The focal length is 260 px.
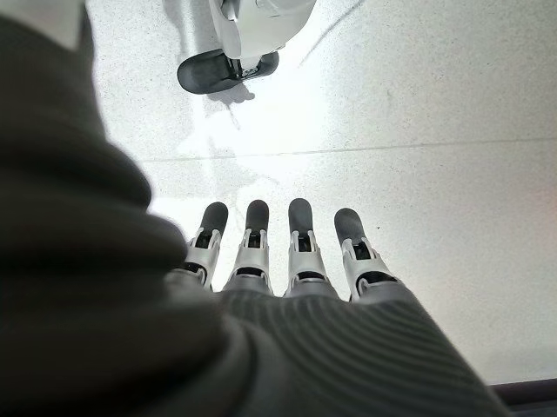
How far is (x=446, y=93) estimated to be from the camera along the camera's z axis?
19.88 inches

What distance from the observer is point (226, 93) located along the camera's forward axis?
1.649 feet

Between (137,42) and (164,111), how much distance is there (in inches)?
4.79

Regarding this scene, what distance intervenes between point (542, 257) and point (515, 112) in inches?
15.98

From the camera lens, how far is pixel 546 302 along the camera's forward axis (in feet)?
2.306

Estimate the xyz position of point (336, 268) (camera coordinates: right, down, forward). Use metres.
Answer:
(0.212, 0.150, 0.681)

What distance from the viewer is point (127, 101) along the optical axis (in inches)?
19.54

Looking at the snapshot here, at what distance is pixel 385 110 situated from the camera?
0.522m

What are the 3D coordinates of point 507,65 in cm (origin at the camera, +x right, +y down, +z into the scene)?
(48.3, -28.0, 48.0)

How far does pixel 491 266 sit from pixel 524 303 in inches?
7.56

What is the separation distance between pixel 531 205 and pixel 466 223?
0.149m

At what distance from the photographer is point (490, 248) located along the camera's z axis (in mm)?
640

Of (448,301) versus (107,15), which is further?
(448,301)

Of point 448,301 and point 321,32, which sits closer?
point 321,32

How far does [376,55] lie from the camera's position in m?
0.483

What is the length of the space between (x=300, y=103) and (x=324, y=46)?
0.105 m

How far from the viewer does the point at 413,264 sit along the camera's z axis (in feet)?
2.185

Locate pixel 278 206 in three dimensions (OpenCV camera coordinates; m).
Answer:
(0.052, -0.012, 0.605)

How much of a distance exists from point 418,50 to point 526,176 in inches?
15.10

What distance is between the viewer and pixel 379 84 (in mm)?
503
